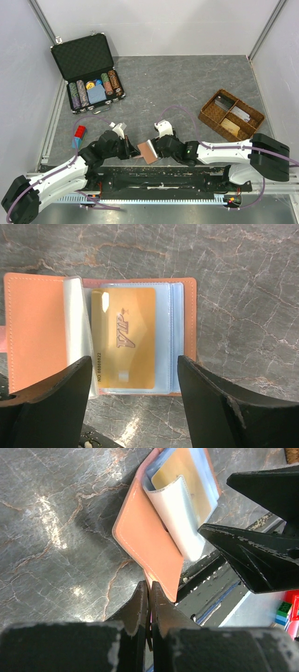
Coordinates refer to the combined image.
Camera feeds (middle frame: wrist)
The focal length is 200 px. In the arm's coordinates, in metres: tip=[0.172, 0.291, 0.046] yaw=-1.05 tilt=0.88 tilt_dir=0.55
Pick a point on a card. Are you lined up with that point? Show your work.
Card: at (126, 338)
Spot straight below the gripper: (135, 357)
Gap right in the picture ≈ -0.008 m
Gap up in the picture ≈ 0.015 m
Picture right, in the arm's axes = (cos(yaw), sin(yaw)) = (cos(-1.05), sin(-1.05)) = (0.498, -0.867)
Picture up, in the arm's axes = (-sin(yaw), cos(yaw)) = (0.867, 0.498)
Move = gap right * picture right + gap up * picture up = -0.008 * (0.498, -0.867) + 0.015 * (0.867, 0.498) = (0.009, 0.014) m
New position = tip + move = (0.172, 0.291) + (0.009, 0.014) = (0.181, 0.305) m
Length of the move = sqrt(0.009^2 + 0.014^2) = 0.017 m
Lined up (within 0.02 m)? 0.017 < 0.02, so yes
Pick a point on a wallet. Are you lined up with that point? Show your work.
Wallet: at (35, 340)
Spot straight below the gripper: (135, 357)
Gap right in the picture ≈ -0.080 m
Gap up in the picture ≈ 0.014 m
Picture right, in the arm's axes = (cos(yaw), sin(yaw)) = (cos(-1.05), sin(-1.05)) = (0.498, -0.867)
Picture up, in the arm's axes = (-sin(yaw), cos(yaw)) = (0.867, 0.498)
Move = gap right * picture right + gap up * picture up = -0.080 * (0.498, -0.867) + 0.014 * (0.867, 0.498) = (-0.028, 0.076) m
New position = tip + move = (0.172, 0.291) + (-0.028, 0.076) = (0.144, 0.367) m
Length of the move = sqrt((-0.028)^2 + 0.076^2) = 0.081 m
Lined up (within 0.02 m)? 0.081 >= 0.02, so no
